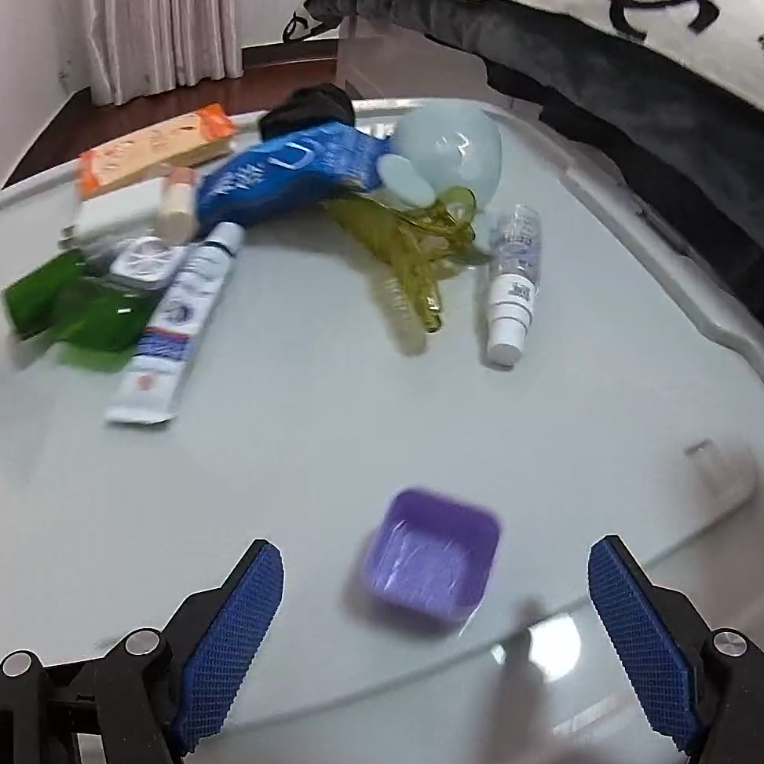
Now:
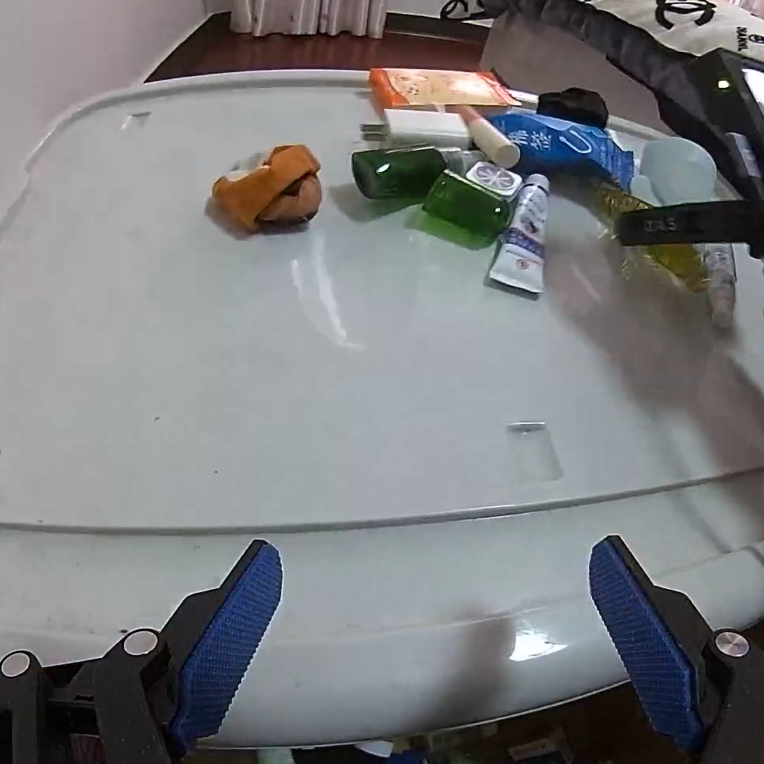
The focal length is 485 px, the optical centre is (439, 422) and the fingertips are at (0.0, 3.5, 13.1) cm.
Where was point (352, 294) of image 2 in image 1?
out of view
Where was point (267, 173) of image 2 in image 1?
out of view
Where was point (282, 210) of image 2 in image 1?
out of view
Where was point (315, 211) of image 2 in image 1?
out of view
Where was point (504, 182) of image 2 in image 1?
[161, 260]
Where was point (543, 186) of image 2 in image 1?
[226, 241]
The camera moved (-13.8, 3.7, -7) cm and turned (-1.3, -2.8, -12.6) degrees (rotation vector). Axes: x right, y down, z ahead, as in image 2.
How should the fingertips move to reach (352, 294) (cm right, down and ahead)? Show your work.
In image 1: out of view, so can't triangulate
Estimated depth ~ 20.9 cm
Right of the camera ~ -3.9 cm
Down from the camera ~ -5.7 cm
From the fingertips = (right, down, depth) - fingertips = (-3.9, -5.7, 20.9) - (0.0, 3.5, 13.1) = (-3.9, -9.2, 7.8) cm
Would closing now pinch that exact spot? no
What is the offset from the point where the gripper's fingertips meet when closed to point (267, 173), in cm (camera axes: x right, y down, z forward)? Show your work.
In image 1: out of view, so can't triangulate
Estimated depth ~ 20.4 cm
Right of the camera ~ -8.4 cm
Down from the camera ~ -12.2 cm
From the fingertips = (right, down, depth) - fingertips = (-8.4, -12.2, 20.4) - (0.0, 3.5, 13.1) = (-8.4, -15.7, 7.3) cm
Would closing now pinch that exact spot? no
